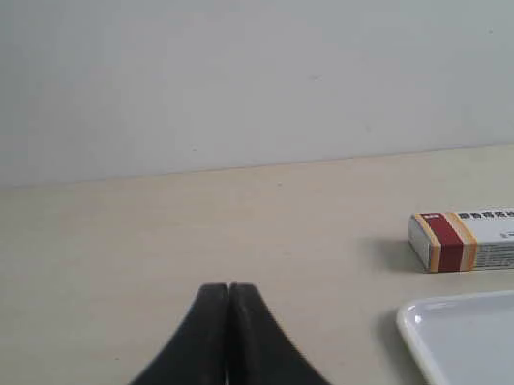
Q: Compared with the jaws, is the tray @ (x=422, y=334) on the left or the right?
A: right
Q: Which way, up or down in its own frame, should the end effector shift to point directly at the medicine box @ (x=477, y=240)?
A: down
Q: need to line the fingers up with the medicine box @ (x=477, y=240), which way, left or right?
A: right
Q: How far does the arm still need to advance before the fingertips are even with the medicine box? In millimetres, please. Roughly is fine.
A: 286 mm
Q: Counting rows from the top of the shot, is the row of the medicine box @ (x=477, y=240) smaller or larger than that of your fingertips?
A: smaller
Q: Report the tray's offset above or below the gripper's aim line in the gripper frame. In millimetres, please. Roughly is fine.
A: down: 161 mm
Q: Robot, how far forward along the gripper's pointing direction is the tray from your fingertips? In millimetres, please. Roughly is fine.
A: 208 mm
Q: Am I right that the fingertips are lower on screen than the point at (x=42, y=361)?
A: no
